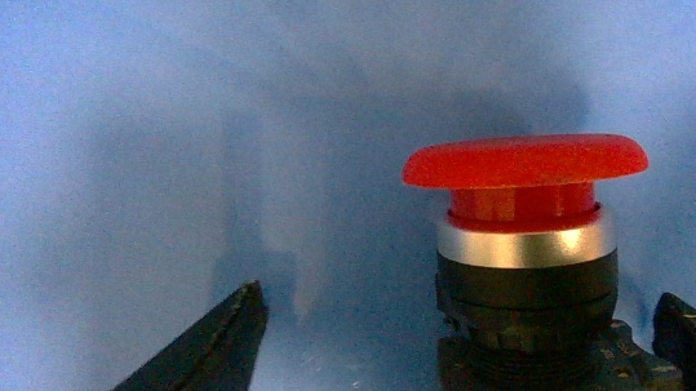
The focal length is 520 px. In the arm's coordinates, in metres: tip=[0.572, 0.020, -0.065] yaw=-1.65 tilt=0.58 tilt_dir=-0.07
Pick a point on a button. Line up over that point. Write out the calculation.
Button: at (527, 250)
Where the gripper would land: (448, 288)
Offset right in the picture ≈ 0.008 m
Offset up in the picture ≈ 0.010 m
Picture right, in the arm's axes = (cos(yaw), sin(yaw)) = (cos(-1.65), sin(-1.65)) = (-0.079, -0.997)
Picture up, in the arm's axes = (-sin(yaw), cos(yaw)) = (0.997, -0.079)
Move = offset right × picture right + offset up × picture up = 0.008 × (-0.079, -0.997) + 0.010 × (0.997, -0.079) = (0.009, -0.009) m
Goal = tip + move = (0.572, 0.020) + (0.009, -0.009) = (0.581, 0.011) m
Distance to move = √(0.009² + (-0.009)²) = 0.013 m
Lined up already (within 0.02 m)? 0.013 < 0.02, so yes
